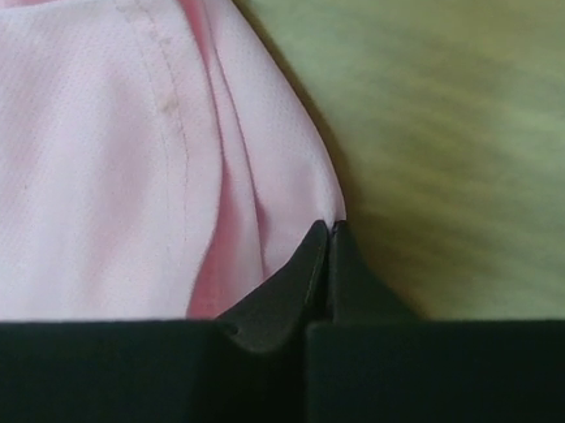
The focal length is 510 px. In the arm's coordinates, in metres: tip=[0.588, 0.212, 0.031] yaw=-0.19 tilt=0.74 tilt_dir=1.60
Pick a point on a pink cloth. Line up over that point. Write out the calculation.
Pink cloth: at (132, 163)
Where the gripper would land: (336, 225)
Offset right in the picture ≈ -0.058 m
Offset up in the picture ≈ 0.020 m
Picture right, in the arm's axes = (cos(yaw), sin(yaw)) = (cos(-0.19), sin(-0.19)) = (0.982, -0.189)
Picture up, in the arm's axes = (-sin(yaw), cos(yaw)) = (0.189, 0.982)
Move = offset right × picture right + offset up × picture up = -0.058 × (0.982, -0.189) + 0.020 × (0.189, 0.982) = (-0.053, 0.031) m
Target = tip + move = (0.588, 0.212) + (-0.053, 0.031) = (0.535, 0.243) m
Distance to move = √((-0.053)² + 0.031²) = 0.061 m
Lined up already (within 0.02 m)? 0.061 ≥ 0.02, so no
